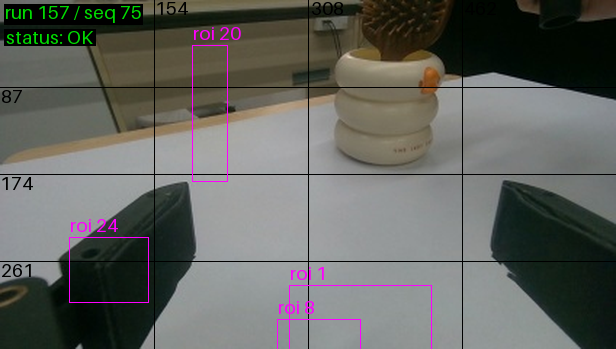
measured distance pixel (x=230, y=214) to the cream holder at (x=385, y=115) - 0.159 metres.
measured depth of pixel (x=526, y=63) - 0.899 metres.
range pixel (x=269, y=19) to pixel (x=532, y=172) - 0.990 metres.
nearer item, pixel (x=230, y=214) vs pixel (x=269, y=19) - Pixel (x=230, y=214).
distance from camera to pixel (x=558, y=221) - 0.068 metres.
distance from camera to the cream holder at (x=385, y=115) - 0.280 metres.
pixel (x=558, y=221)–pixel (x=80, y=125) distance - 1.458 metres.
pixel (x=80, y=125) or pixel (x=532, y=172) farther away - Pixel (x=80, y=125).
